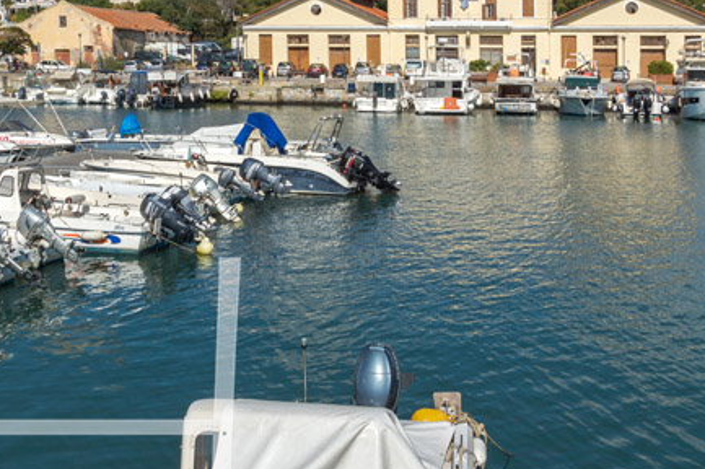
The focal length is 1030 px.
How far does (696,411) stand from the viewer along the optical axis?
44.9ft

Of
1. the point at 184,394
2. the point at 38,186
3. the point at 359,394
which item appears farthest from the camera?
the point at 38,186

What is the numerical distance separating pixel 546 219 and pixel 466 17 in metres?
51.9

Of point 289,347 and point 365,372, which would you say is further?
point 289,347

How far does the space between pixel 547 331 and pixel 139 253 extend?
9.15 metres

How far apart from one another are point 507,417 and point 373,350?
2.67m

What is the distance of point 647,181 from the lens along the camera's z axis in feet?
118

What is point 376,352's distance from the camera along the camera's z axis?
11351mm

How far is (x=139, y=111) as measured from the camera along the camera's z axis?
232 ft

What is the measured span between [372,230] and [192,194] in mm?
4679

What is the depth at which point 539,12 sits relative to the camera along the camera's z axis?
7694 cm

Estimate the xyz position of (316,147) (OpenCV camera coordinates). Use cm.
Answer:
(-123, -292, 3440)

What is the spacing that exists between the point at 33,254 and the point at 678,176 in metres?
25.3

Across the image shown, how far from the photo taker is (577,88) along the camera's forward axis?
66576 millimetres

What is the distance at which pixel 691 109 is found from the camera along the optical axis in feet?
203

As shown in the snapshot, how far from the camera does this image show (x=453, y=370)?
49.1ft

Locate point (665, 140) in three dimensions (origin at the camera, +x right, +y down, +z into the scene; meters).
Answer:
(14.83, -4.48, 50.89)

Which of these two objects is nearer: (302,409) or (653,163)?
(302,409)

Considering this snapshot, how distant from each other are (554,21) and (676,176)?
42.2 meters

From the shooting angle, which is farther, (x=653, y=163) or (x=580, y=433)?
(x=653, y=163)

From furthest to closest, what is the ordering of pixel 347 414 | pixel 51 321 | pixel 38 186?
pixel 38 186
pixel 51 321
pixel 347 414

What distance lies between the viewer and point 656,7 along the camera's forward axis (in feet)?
245

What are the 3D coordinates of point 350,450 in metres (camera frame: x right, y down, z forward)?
(-0.02, 1.55, 7.39)
